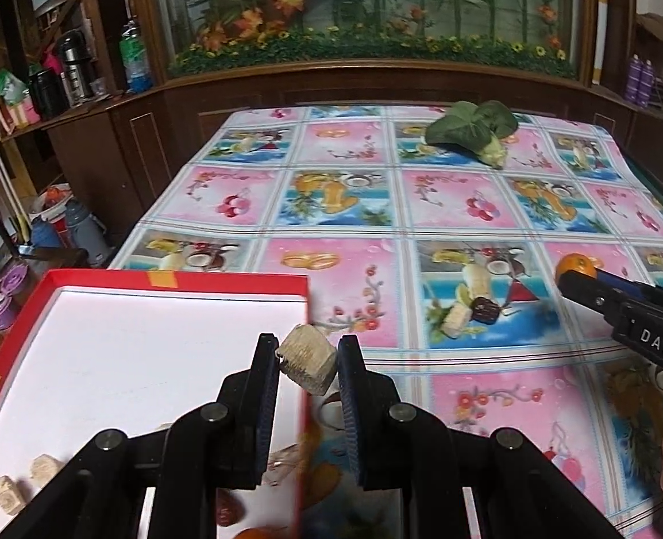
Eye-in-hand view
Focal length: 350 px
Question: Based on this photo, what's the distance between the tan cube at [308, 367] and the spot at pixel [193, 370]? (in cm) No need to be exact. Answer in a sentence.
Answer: The straight-line distance between the tan cube at [308, 367] and the spot at pixel [193, 370] is 16 cm.

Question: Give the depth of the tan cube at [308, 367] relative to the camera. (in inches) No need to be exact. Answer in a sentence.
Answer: The distance between the lens and the tan cube at [308, 367] is 4 in.

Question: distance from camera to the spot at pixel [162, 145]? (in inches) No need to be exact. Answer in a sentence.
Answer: The camera is separated from the spot at pixel [162, 145] by 53 in.

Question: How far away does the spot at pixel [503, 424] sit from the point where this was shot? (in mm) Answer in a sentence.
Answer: Measured from the camera, the spot at pixel [503, 424] is 201 mm away.

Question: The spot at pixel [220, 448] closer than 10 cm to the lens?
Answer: Yes

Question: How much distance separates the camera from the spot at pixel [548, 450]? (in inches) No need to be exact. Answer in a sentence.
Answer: In camera coordinates, the spot at pixel [548, 450] has a depth of 7 in.

